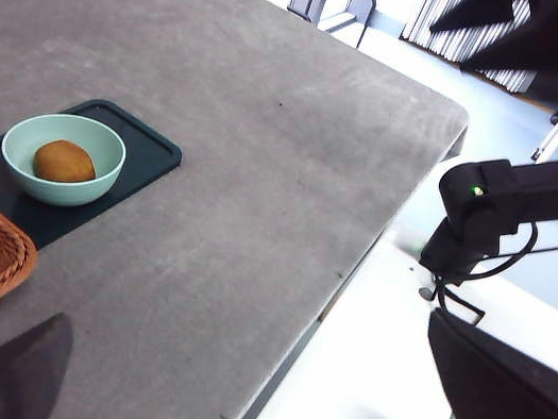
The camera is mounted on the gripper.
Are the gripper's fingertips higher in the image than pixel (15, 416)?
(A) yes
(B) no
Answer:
A
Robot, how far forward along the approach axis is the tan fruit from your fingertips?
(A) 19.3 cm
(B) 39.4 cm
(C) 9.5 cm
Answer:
B
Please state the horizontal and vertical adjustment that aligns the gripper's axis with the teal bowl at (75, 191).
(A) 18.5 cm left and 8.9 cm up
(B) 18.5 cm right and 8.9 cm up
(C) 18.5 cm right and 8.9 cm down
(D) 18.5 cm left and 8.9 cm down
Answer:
D
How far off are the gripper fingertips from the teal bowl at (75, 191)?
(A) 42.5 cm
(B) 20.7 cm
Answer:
A
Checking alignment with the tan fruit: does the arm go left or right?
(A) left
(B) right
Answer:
A
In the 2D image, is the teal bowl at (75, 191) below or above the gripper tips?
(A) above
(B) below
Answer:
A
